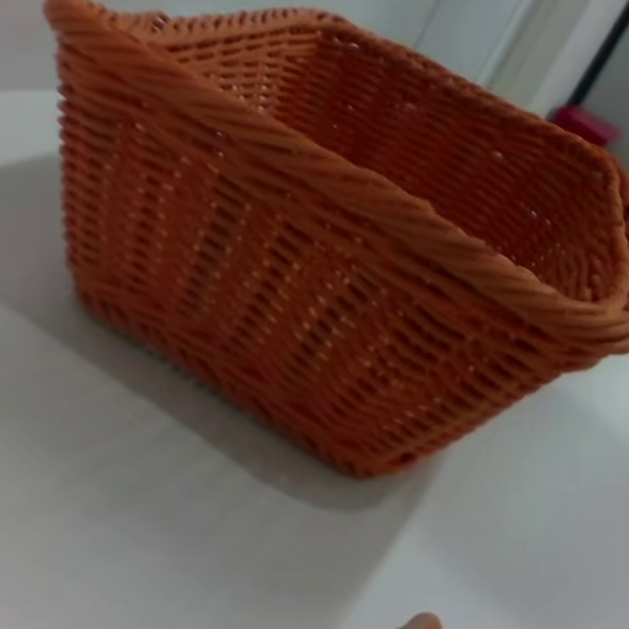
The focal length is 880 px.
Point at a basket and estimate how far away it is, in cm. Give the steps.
Location: (356, 253)
Edges: (61, 97), (585, 368)
Size in pixels = sqrt((585 - 61)^2 + (368 - 97)^2) = 590 px
True size ≈ 17.6 cm
Distance from the camera = focal length * true size / size in pixels = 880 * 17.6 / 590 = 26.3 cm
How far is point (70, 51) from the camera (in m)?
0.267
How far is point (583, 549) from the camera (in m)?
0.325
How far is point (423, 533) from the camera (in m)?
0.293
